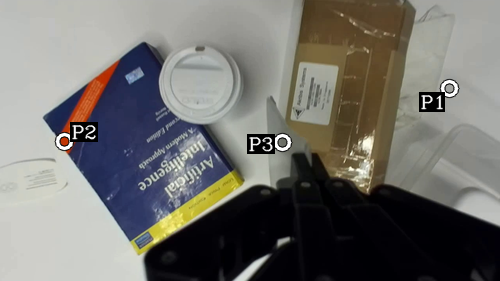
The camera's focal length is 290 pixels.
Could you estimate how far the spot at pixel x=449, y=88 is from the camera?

Its depth is about 41.3 centimeters.

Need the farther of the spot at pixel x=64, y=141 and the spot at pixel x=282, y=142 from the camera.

I think the spot at pixel x=64, y=141.

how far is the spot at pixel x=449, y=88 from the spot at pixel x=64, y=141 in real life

55.1 centimeters or so.

